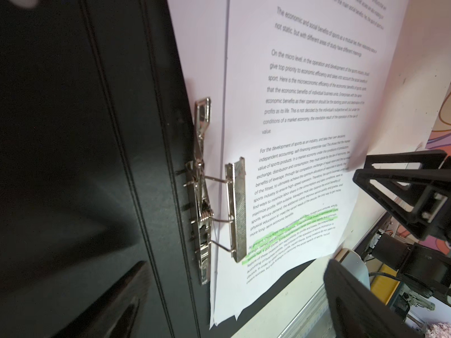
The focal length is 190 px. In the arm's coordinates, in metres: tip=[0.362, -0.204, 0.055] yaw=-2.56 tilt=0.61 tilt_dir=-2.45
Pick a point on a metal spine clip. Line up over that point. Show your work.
Metal spine clip: pixel (203, 220)
Where the gripper would land: (197, 229)
Gap right in the picture ≈ 0.004 m
Gap up in the picture ≈ 0.006 m
Picture right, in the arm's axes = (cos(yaw), sin(yaw)) = (cos(-2.56), sin(-2.56)) = (-0.836, -0.549)
Picture up, in the arm's axes = (-sin(yaw), cos(yaw)) = (0.549, -0.836)
Move = gap right × picture right + gap up × picture up = 0.004 × (-0.836, -0.549) + 0.006 × (0.549, -0.836) = (0.000, -0.007) m
New position = tip + move = (0.362, -0.204) + (0.000, -0.007) = (0.362, -0.211) m
Length of the move = √(0.000² + (-0.007)²) = 0.007 m
Lined up already (within 0.02 m)? 0.007 < 0.02, so yes
